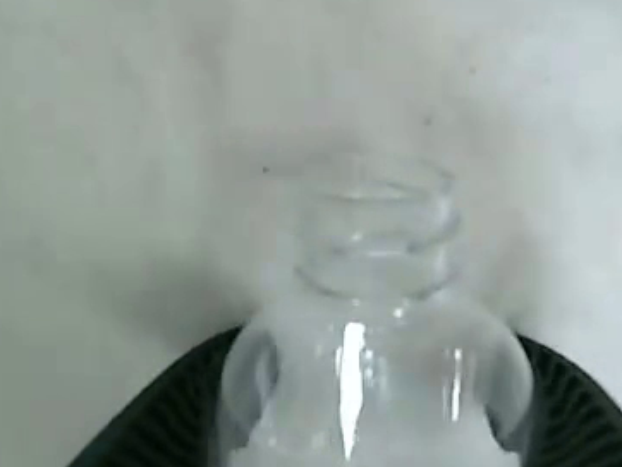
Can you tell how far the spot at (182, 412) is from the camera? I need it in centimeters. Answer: ~10.7 cm
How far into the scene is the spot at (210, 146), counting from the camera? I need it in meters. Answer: ~0.114 m
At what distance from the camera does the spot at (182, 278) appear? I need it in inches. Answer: ~4.9 in
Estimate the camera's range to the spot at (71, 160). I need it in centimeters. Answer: ~11.8 cm
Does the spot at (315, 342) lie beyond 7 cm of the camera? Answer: Yes
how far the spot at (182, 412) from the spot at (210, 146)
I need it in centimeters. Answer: ~3.8 cm
